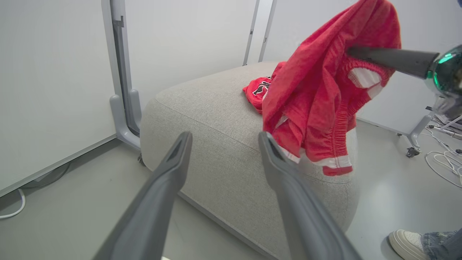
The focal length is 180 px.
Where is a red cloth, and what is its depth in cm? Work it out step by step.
Pixel: (325, 83)
Endpoints: (289, 59), (374, 95)
Size in the image = √((374 − 289)² + (95 − 59)²) = 92 px
Actual size ≈ 10.8 cm
Depth = focal length × actual size / size in the image = 180 × 10.8 / 92 = 21.1 cm
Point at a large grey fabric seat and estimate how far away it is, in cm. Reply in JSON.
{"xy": [203, 107], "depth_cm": 43.1}
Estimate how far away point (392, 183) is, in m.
0.841
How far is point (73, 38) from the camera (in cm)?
47.0
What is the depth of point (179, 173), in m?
0.083
